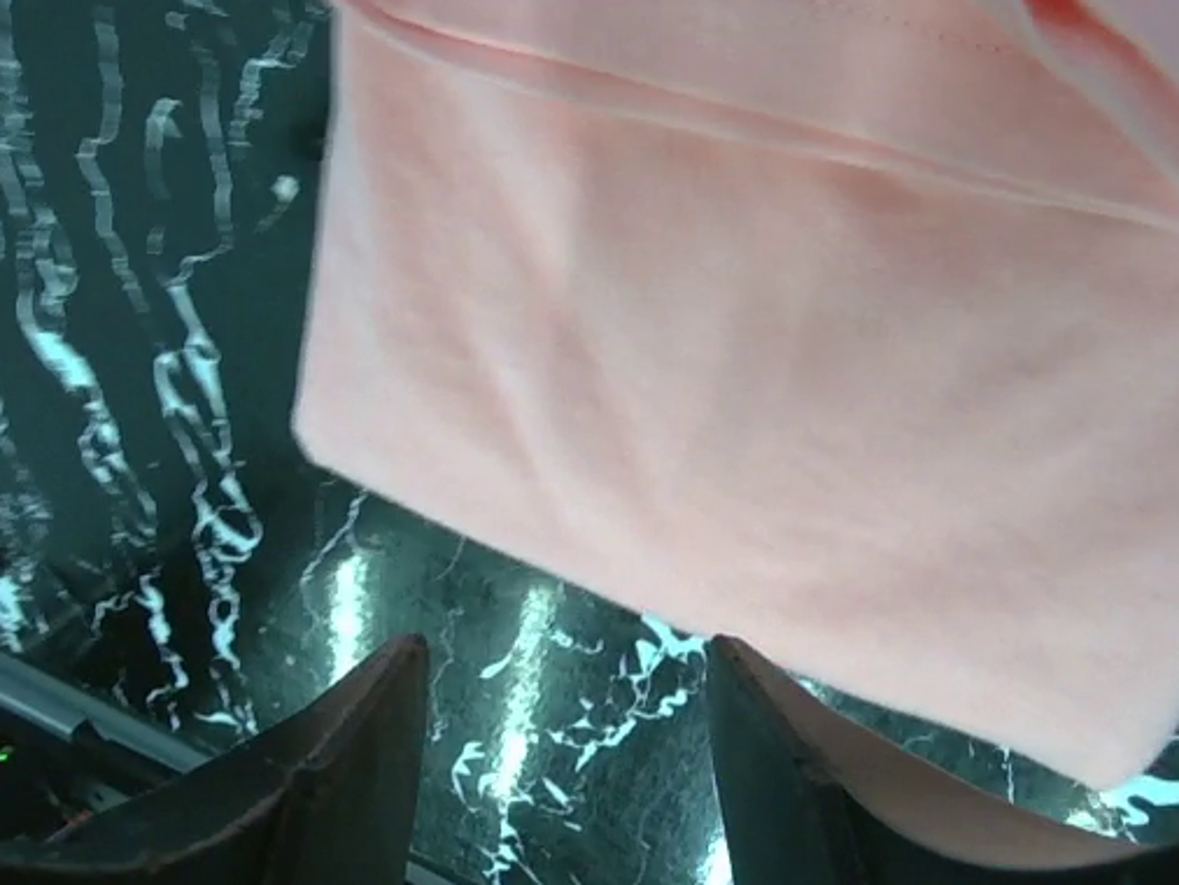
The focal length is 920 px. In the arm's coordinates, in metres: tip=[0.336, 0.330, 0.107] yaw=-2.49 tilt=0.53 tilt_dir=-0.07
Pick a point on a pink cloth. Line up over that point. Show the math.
Pink cloth: at (849, 317)
Where the gripper would land: (693, 477)
Gap right in the image ≈ 0.029 m
Gap up in the image ≈ 0.038 m
Image right, in the arm's axes = (cos(yaw), sin(yaw)) = (cos(-2.49), sin(-2.49)) = (-0.795, -0.606)
Image up, in the arm's axes = (-sin(yaw), cos(yaw)) = (0.606, -0.795)
Move = gap right × image right + gap up × image up = 0.029 × (-0.795, -0.606) + 0.038 × (0.606, -0.795) = (0.000, -0.048) m
New position = tip + move = (0.336, 0.330) + (0.000, -0.048) = (0.336, 0.282) m
Distance to move = √(0.000² + (-0.048)²) = 0.048 m
Lined up to begin with (within 0.02 m)? 0.048 ≥ 0.02, so no
